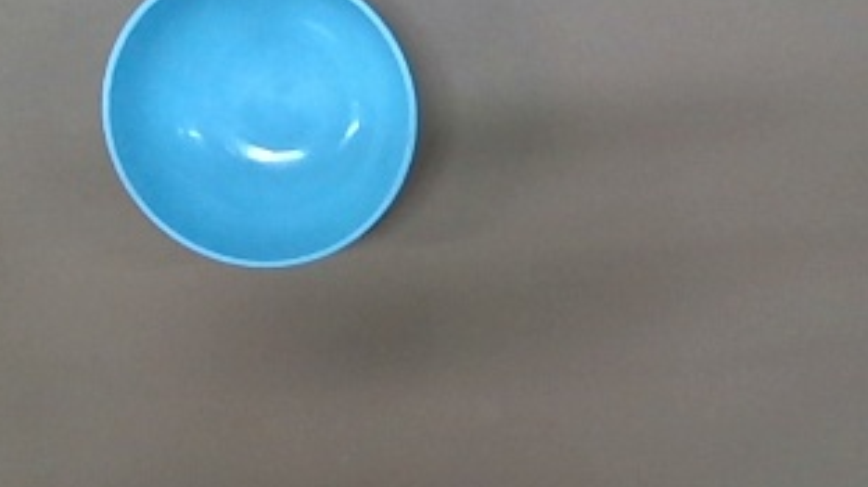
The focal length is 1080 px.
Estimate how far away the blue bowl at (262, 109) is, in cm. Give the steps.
Physical span ~ 13.4 cm
Edges: (104, 112), (415, 112)
Apparent span = 415 - 104 = 311 px
Distance = focal length * physical span / apparent span = 1080 * 13.4 / 311 = 46.5 cm
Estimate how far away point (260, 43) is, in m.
0.48
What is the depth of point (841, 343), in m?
0.54
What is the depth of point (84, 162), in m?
0.52
